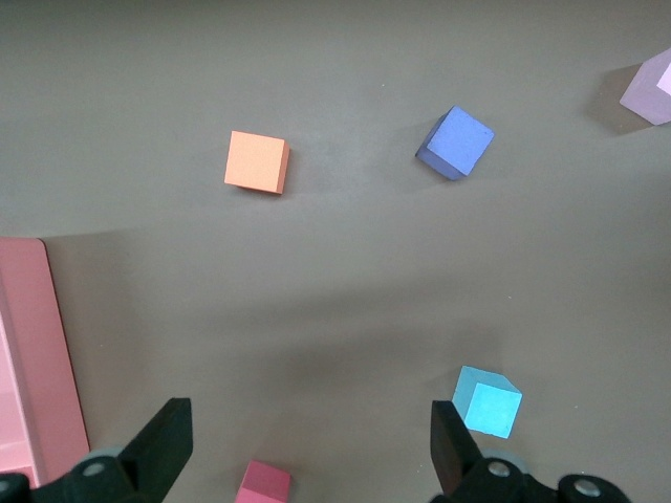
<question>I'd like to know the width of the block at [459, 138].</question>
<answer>Looks like 61 mm.</answer>
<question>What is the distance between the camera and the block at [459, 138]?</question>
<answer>Somewhere near 460 mm.</answer>
